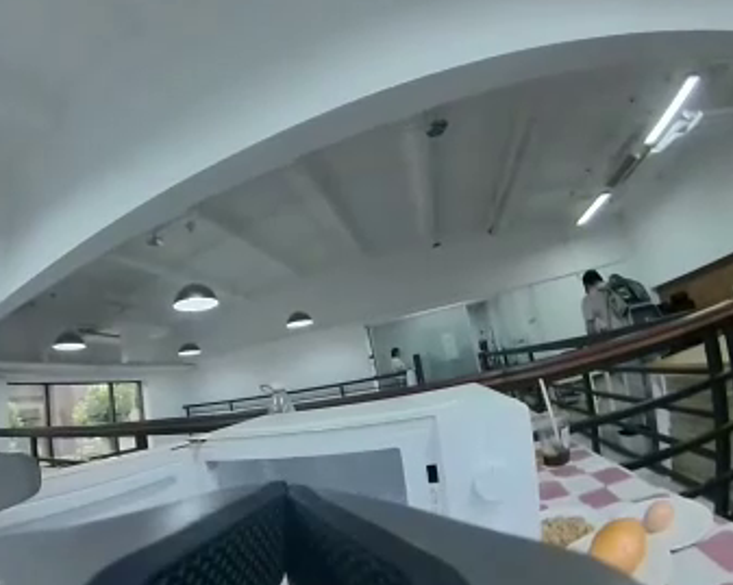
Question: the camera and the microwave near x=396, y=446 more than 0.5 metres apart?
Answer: no

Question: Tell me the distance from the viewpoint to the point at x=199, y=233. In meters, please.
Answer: 3.28 metres

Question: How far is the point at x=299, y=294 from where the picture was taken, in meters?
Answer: 4.64 metres

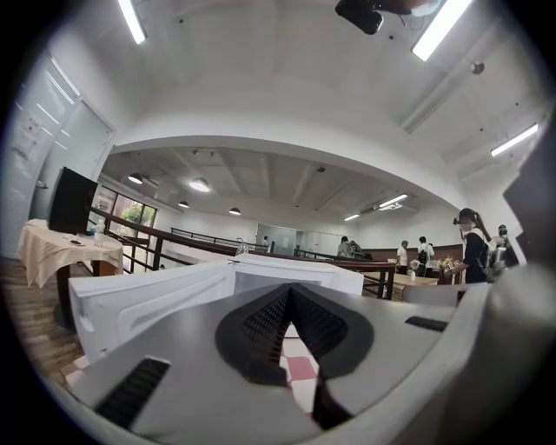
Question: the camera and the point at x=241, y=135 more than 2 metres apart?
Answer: no

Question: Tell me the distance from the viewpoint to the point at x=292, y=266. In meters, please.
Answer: 0.39 metres

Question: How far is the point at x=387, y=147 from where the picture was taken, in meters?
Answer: 1.46 metres

